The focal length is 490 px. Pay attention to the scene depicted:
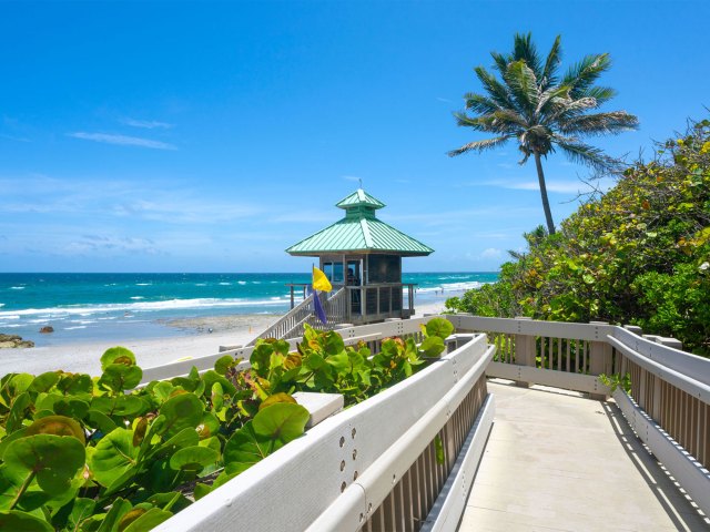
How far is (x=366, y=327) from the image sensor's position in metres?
5.39

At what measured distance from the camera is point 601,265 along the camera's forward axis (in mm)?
7152

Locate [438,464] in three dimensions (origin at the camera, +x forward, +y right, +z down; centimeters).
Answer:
(280, 48, 113)

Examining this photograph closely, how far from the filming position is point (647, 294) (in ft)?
20.2

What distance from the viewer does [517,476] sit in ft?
12.8

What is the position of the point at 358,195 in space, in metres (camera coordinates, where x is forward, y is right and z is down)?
(18.39, 0.14, -2.63)

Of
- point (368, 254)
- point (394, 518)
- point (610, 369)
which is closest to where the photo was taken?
point (394, 518)

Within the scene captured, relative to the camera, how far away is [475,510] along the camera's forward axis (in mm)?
3350

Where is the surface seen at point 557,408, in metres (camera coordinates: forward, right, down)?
(5.77, 2.37, 1.67)

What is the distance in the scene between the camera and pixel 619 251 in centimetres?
697

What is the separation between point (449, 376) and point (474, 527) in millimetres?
1016

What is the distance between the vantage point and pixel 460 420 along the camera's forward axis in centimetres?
359

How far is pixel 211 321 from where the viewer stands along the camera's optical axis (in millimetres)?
38156

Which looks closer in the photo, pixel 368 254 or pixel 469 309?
pixel 469 309

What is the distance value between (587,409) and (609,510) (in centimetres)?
260

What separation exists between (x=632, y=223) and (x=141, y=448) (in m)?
7.63

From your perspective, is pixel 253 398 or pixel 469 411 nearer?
pixel 253 398

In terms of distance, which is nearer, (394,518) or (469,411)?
(394,518)

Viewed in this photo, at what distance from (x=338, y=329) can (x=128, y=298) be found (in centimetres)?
6332

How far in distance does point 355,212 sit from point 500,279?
26.0 feet

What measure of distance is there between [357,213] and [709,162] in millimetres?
12569

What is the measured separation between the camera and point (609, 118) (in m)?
23.2

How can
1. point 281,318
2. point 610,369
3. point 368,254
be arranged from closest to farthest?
point 610,369
point 281,318
point 368,254
